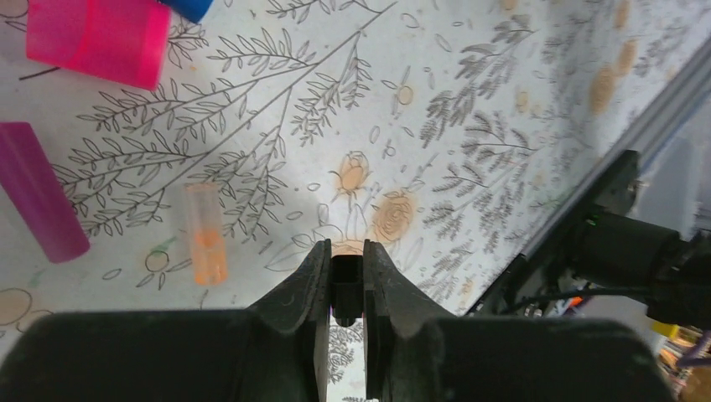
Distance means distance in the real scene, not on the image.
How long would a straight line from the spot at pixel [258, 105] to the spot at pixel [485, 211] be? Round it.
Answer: 17 cm
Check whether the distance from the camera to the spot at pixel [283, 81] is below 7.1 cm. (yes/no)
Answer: no
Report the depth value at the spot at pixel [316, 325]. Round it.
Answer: 6 cm
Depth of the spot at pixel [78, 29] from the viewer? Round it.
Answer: 9 cm
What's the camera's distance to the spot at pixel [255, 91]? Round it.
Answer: 14 cm
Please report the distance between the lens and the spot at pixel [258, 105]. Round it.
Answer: 14 cm
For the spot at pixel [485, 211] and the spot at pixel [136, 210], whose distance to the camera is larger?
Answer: the spot at pixel [485, 211]
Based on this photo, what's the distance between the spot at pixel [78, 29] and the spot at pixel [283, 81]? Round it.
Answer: 7 cm
